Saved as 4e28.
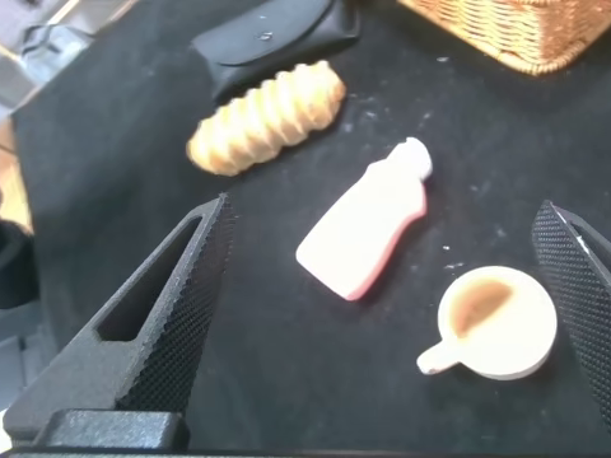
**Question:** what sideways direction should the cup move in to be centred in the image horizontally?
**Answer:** left

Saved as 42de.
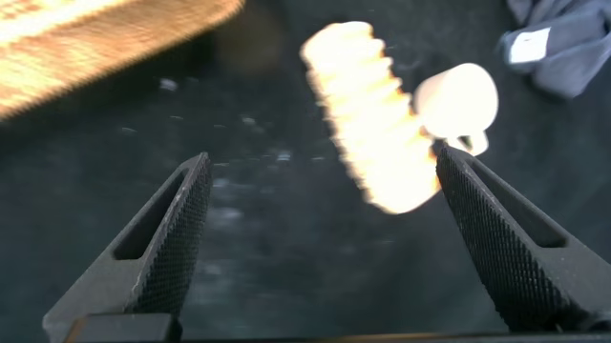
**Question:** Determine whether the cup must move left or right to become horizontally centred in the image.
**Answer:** left

